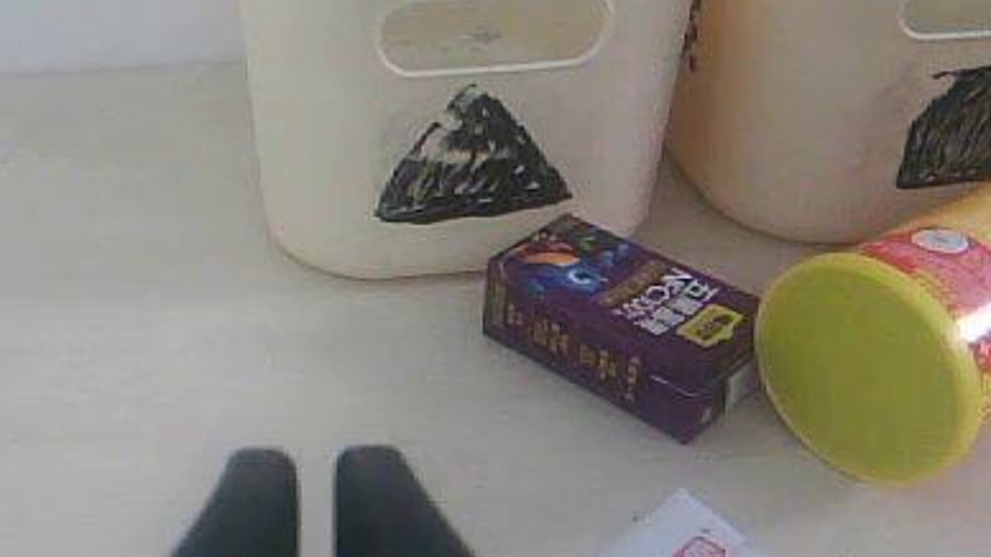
If the yellow tube were slid straight up to the top edge of the photo, would it still be in the left half?
Answer: no
Hit the yellow tube from its right side, as seen in the image: would it move toward the picture's middle?
Answer: yes
